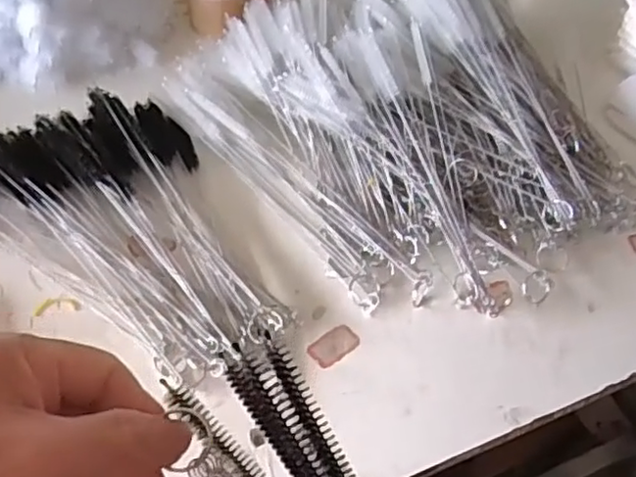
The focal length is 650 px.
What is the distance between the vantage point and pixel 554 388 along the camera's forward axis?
0.442m

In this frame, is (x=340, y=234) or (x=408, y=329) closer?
(x=408, y=329)

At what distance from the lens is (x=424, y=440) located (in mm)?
420

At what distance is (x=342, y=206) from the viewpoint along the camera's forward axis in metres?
0.540

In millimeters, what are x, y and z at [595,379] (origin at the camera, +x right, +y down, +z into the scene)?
(199, 101, 450)

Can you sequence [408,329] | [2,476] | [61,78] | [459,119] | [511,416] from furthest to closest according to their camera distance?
1. [61,78]
2. [459,119]
3. [408,329]
4. [511,416]
5. [2,476]

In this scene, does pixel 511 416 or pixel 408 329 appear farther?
pixel 408 329

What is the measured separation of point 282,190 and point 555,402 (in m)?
0.275

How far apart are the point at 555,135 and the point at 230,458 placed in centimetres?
40.9

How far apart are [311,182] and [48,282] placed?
0.711ft

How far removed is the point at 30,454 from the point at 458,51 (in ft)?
1.663

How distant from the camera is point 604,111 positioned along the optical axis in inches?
25.09

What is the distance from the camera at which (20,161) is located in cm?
56.0

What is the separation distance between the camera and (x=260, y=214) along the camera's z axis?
54.8 cm

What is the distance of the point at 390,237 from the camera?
517 mm

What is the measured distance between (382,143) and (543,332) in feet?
0.682

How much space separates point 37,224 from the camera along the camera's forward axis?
53.1 centimetres

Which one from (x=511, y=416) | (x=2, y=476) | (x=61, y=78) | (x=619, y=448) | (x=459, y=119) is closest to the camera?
(x=2, y=476)

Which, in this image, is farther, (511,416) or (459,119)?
(459,119)

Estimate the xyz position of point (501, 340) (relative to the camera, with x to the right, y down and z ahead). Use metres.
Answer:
(0.136, 0.076, 0.471)

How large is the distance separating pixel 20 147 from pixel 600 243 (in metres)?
0.492

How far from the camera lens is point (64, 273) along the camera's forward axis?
50.1 centimetres

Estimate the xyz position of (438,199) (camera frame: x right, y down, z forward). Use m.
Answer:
(0.099, -0.032, 0.523)
